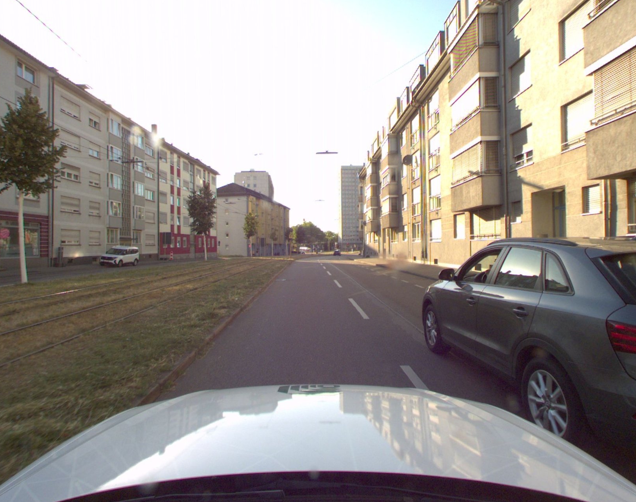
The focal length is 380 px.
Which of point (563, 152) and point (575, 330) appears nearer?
point (575, 330)

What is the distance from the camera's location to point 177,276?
805 inches

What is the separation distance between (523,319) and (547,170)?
485 inches

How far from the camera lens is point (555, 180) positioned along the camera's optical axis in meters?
12.9

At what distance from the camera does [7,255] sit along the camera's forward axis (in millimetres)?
25811

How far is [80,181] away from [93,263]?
24.9 feet

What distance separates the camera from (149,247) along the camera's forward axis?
1813 inches

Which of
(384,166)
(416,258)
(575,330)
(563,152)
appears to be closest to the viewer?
(575,330)

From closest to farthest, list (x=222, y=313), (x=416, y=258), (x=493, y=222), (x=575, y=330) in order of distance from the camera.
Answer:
(x=575, y=330) → (x=222, y=313) → (x=493, y=222) → (x=416, y=258)

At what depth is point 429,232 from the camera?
26.3 m

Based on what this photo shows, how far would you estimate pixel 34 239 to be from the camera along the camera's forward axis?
29.0 m

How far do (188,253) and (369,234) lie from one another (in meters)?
27.8

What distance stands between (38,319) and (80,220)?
29886mm

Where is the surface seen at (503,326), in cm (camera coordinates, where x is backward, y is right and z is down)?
(-345, 163, 66)

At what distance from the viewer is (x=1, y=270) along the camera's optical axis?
24005mm

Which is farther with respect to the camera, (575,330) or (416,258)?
(416,258)

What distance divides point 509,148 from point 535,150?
182 cm

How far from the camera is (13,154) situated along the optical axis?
13.2 meters

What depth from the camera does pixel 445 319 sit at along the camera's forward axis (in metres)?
4.81

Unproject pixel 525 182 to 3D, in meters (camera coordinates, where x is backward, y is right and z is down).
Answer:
(-14.60, 7.78, -2.58)

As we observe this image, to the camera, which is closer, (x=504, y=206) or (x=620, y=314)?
(x=620, y=314)

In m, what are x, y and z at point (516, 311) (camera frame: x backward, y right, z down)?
(-3.23, 1.63, 0.49)

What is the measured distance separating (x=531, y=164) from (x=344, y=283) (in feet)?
27.2
